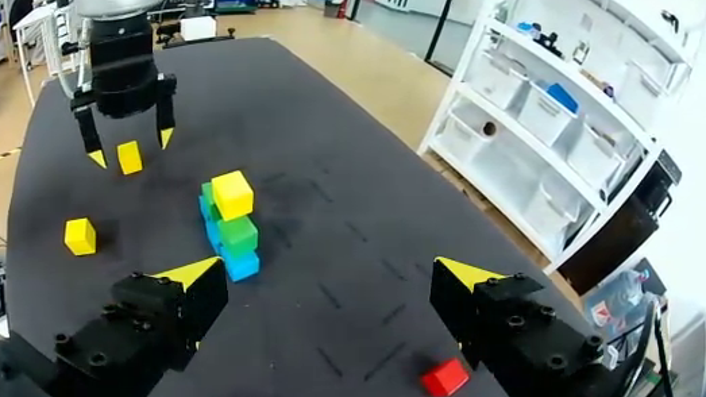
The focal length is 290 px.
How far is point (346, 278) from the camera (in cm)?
29.9
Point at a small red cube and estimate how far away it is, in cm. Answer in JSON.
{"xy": [448, 377], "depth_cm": 20.1}
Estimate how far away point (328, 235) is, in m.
0.338
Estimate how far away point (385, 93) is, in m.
2.378
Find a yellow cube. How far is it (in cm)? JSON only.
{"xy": [232, 192], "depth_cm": 24.1}
